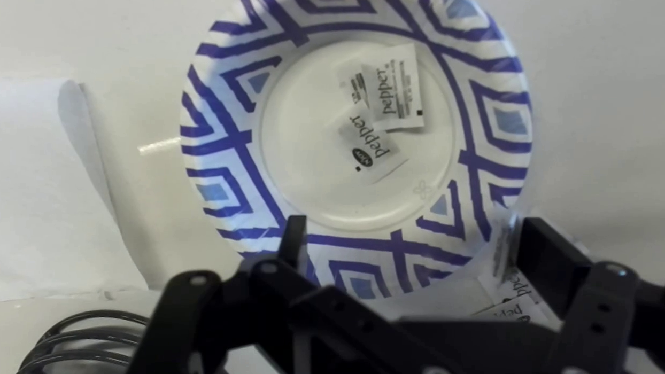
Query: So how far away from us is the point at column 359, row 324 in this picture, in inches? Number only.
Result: 3.3
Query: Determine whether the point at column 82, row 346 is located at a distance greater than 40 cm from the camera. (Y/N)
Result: N
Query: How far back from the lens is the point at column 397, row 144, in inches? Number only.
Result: 7.7
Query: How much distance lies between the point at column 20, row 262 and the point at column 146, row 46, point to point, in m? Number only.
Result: 0.172
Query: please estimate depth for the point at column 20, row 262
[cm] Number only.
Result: 25.7
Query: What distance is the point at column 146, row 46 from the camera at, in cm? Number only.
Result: 19.9
